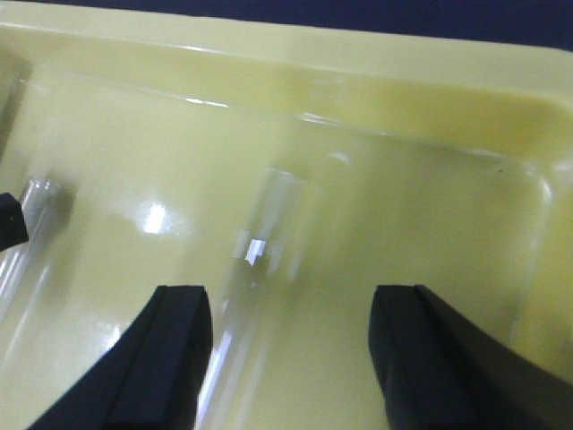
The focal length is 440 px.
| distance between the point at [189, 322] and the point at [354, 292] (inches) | 3.1 |
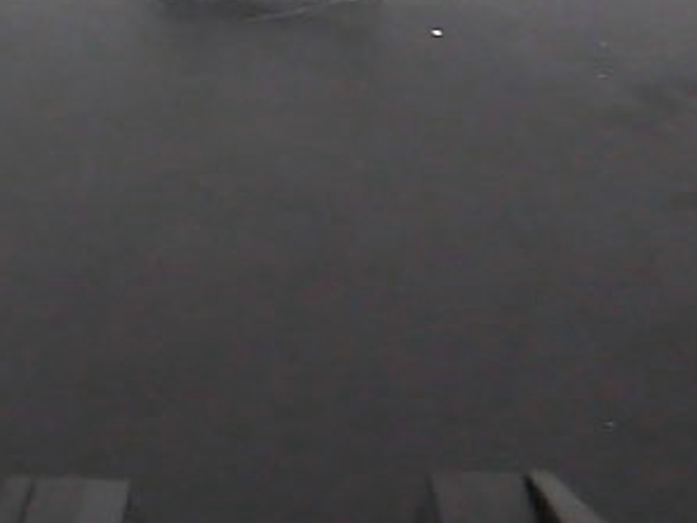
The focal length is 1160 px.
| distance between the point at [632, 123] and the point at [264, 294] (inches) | 9.4 |
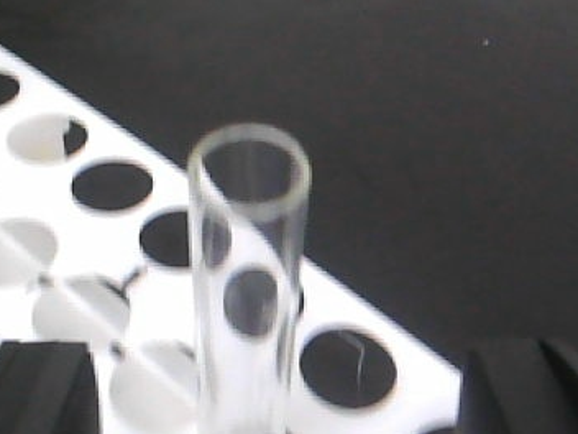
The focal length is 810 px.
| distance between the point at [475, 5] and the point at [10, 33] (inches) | 11.2 |
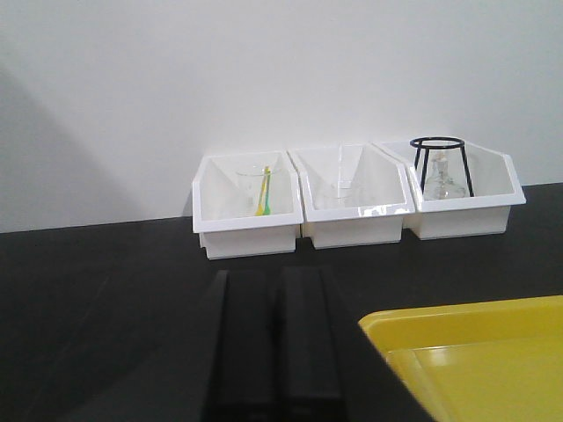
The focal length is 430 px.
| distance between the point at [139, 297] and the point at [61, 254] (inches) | 8.9 |
